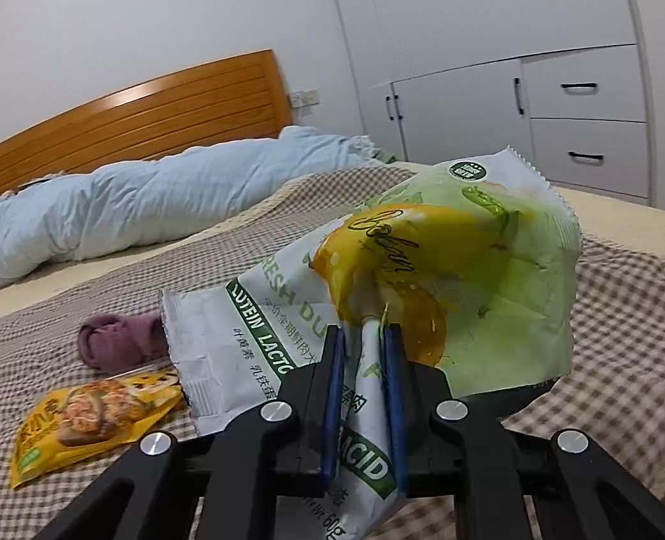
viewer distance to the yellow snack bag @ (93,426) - 27cm
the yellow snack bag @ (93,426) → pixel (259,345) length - 26cm
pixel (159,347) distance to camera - 38cm
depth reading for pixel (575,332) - 27cm
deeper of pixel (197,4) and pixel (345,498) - pixel (197,4)
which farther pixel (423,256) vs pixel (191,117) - pixel (191,117)
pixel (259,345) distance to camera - 13cm
